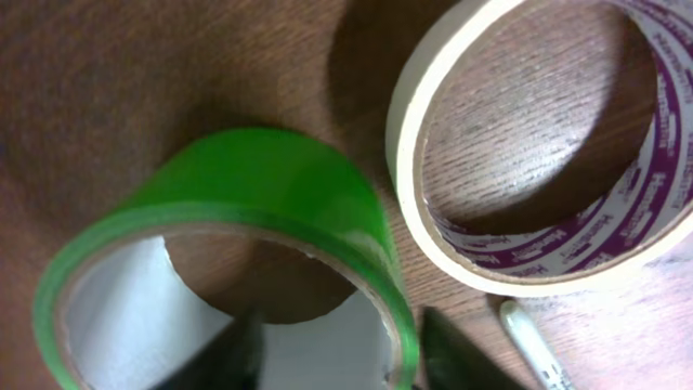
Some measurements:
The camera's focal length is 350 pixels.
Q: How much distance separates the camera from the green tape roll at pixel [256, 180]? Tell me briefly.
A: Roughly 75mm from the viewpoint.
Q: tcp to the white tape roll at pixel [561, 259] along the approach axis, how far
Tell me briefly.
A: Estimated 21mm.
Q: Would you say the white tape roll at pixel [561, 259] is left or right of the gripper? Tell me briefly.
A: Should be right.
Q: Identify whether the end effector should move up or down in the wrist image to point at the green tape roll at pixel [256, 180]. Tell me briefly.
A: Move up in the image.
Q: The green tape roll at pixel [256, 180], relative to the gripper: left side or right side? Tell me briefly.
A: Left!
